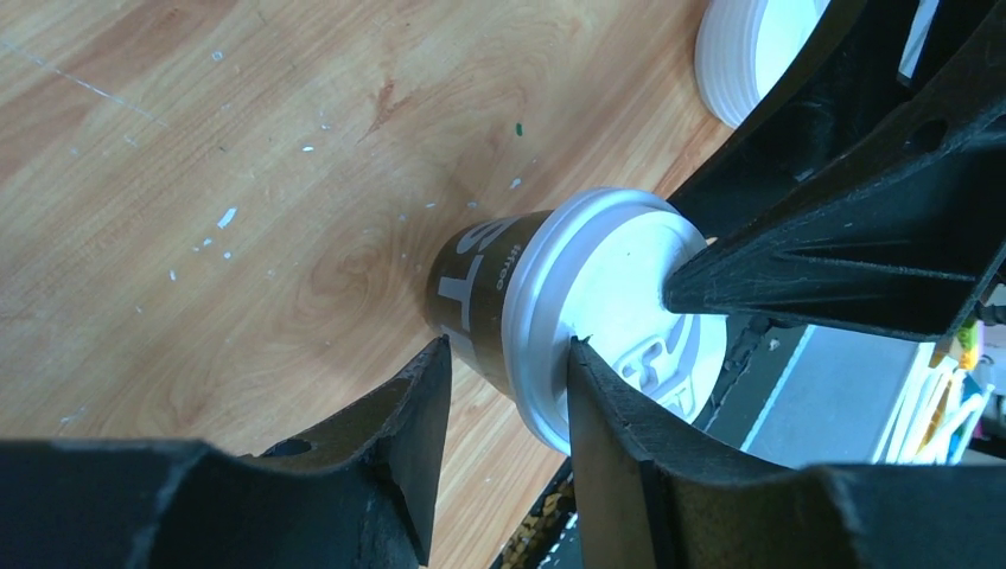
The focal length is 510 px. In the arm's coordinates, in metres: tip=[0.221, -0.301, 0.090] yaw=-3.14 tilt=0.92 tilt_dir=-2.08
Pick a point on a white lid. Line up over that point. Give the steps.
White lid: at (752, 30)
Where the gripper would land: (507, 349)
Offset right in the picture ≈ 0.184 m
Offset up in the picture ≈ 0.142 m
Picture right, in the arm's axes = (cos(yaw), sin(yaw)) = (cos(-3.14), sin(-3.14)) = (-1.000, -0.002)
Picture up, in the arm's axes = (-sin(yaw), cos(yaw)) = (0.002, -1.000)
Move = offset right × picture right + offset up × picture up = 0.184 × (-1.000, -0.002) + 0.142 × (0.002, -1.000) = (-0.184, -0.142) m
New position = tip + move = (0.221, -0.301) + (-0.184, -0.142) = (0.037, -0.443) m
Length of the move = √((-0.184)² + (-0.142)²) = 0.232 m
Lined up to begin with (within 0.02 m)? 0.232 ≥ 0.02, so no
